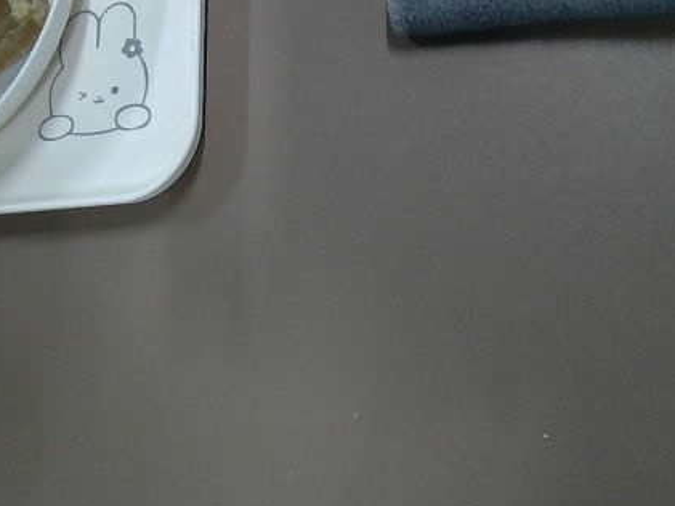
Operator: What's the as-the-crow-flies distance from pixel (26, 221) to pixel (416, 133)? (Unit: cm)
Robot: 18.7
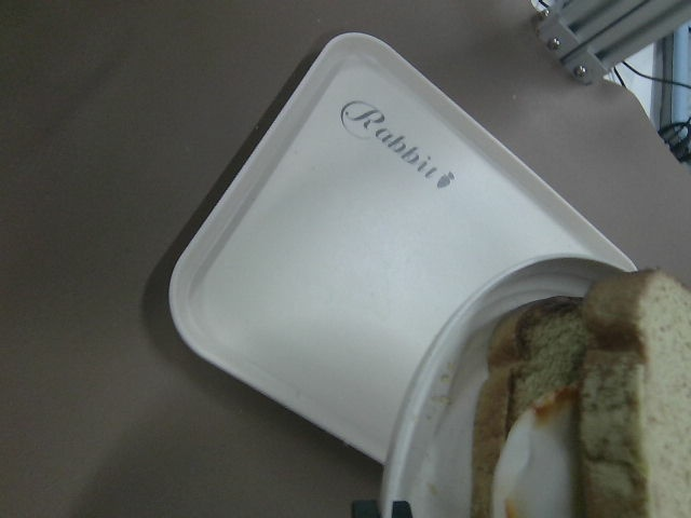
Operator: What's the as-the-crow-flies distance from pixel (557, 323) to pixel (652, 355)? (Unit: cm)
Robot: 3.9
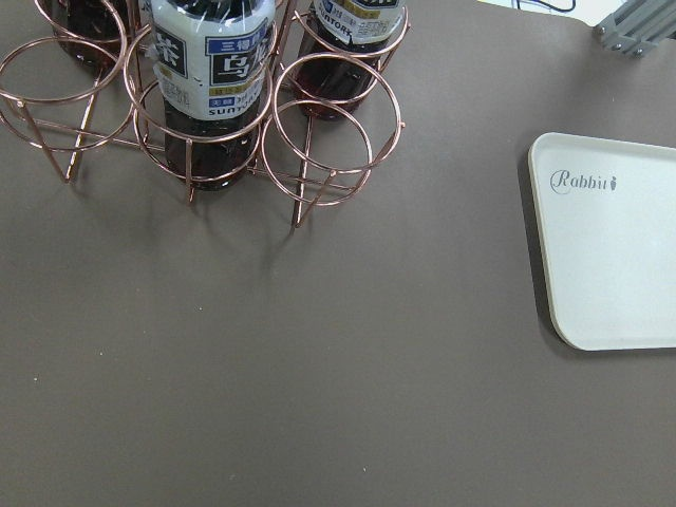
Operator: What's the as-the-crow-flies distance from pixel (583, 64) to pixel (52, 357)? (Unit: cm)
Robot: 60.0
